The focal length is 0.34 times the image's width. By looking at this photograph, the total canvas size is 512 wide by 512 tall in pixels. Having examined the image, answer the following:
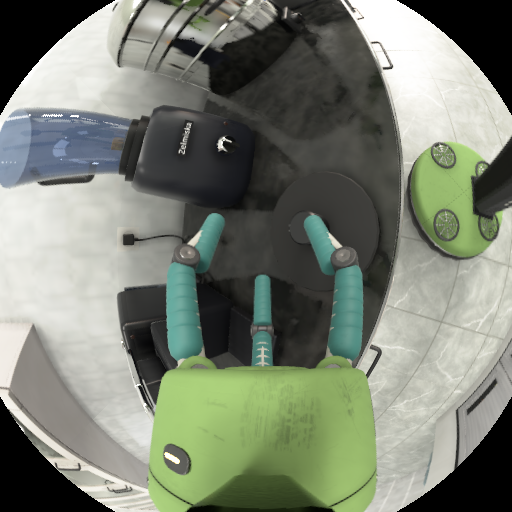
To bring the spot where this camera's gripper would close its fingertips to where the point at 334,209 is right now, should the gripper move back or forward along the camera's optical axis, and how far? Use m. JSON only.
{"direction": "forward", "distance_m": 0.067}

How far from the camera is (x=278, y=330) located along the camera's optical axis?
29.9 cm

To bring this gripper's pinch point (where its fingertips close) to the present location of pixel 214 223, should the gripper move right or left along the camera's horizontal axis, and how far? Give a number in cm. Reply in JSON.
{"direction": "left", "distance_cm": 3.2}

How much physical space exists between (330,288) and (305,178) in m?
0.15

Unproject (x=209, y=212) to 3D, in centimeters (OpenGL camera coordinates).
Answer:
(-12.5, 11.7, -45.3)

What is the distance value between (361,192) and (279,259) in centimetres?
15.0

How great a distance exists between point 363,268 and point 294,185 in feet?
0.48

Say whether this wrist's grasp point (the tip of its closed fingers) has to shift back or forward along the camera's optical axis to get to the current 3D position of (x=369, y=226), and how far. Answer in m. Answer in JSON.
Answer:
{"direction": "forward", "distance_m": 0.037}

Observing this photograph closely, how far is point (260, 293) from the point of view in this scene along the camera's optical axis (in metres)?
0.14

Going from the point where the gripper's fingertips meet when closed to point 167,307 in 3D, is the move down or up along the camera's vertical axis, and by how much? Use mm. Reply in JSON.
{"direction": "down", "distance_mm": 24}

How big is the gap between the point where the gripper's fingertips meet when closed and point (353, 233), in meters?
0.12

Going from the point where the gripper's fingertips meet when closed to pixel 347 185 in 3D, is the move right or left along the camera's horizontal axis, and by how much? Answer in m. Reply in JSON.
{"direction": "right", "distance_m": 0.105}

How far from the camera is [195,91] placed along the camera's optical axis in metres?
0.46

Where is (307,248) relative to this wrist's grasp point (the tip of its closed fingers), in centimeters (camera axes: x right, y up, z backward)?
(6.3, 0.6, -9.8)

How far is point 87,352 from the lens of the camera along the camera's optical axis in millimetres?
368

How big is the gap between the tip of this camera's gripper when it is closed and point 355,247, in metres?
0.12

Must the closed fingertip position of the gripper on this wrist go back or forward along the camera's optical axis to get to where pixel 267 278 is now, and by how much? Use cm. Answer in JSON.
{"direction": "forward", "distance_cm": 2.7}

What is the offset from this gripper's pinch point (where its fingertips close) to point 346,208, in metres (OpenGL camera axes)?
(0.102, 0.053, -0.056)

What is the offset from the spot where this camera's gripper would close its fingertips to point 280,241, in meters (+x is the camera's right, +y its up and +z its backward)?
(0.031, 0.018, -0.130)

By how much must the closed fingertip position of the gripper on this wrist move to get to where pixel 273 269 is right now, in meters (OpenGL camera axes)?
(0.024, -0.027, -0.173)
